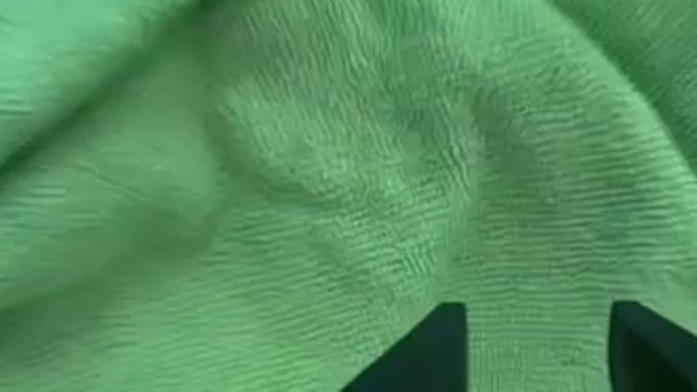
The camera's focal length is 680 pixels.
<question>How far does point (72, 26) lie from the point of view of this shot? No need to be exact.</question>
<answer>132 millimeters</answer>
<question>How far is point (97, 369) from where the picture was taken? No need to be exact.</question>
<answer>152 millimeters</answer>
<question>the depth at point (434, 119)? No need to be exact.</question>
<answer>151 millimeters</answer>
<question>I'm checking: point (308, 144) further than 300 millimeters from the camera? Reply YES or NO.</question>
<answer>NO</answer>
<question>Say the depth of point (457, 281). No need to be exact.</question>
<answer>160 millimeters</answer>
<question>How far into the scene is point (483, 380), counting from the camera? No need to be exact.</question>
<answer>163 millimeters</answer>
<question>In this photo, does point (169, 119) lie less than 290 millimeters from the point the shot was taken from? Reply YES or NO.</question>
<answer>YES</answer>
